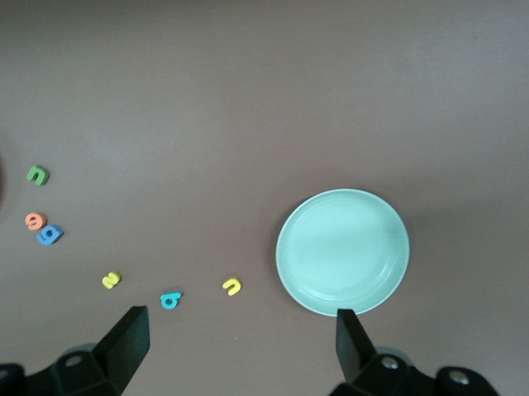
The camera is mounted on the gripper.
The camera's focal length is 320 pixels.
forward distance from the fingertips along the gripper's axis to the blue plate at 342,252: 325 millimetres.
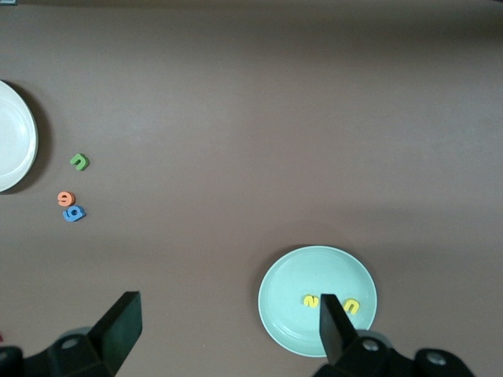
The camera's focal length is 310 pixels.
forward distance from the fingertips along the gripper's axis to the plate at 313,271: 347 millimetres.
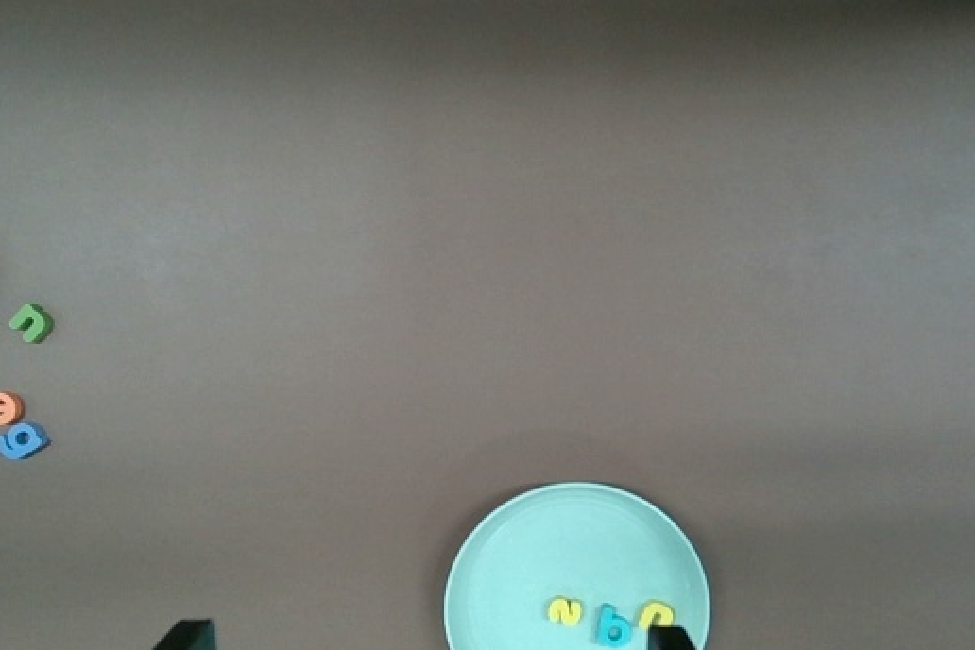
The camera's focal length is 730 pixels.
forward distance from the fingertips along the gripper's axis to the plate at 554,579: 385 millimetres.
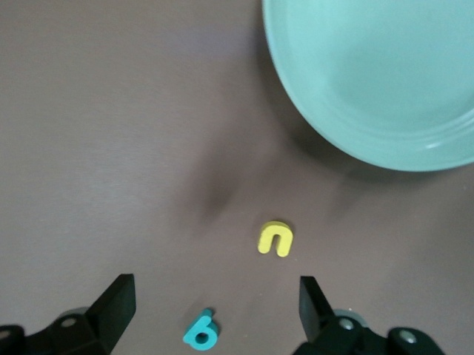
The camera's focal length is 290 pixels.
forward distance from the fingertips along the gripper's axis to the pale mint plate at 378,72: 34 millimetres.
